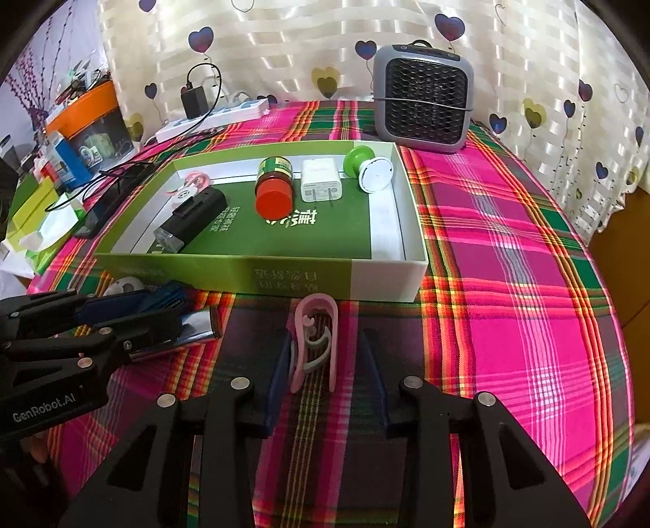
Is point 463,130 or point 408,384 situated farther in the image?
point 463,130

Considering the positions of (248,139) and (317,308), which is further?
(248,139)

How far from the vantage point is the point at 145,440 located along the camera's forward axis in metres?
0.045

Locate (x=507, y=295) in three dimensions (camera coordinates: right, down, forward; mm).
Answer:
(123, 16, 134)

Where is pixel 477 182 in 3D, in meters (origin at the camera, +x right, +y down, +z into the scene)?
(0.165, -0.096, 0.218)

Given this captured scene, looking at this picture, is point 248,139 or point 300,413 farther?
point 248,139

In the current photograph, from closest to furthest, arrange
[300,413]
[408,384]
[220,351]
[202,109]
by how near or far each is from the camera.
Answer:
[408,384] < [300,413] < [220,351] < [202,109]

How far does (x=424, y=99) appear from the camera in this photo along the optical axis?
20.8cm

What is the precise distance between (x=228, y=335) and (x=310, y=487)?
0.094 m

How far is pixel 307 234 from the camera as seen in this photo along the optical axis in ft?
0.580

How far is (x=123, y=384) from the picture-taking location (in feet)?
0.366

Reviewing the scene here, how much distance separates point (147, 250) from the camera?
0.180 m

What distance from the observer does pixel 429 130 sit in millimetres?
234

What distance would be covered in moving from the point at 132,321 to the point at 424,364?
5.93 inches

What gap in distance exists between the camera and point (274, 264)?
122 millimetres

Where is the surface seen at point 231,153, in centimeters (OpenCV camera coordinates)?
(-9.2, -12.0, 21.9)

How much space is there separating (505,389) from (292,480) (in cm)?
11.9

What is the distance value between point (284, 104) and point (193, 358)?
0.513 m

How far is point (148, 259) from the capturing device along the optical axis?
0.430 ft

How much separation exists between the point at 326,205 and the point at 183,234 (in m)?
0.117

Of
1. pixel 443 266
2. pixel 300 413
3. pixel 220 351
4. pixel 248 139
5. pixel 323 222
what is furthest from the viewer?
pixel 248 139

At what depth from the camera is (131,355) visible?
0.115 metres

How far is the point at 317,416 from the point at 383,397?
0.156 feet
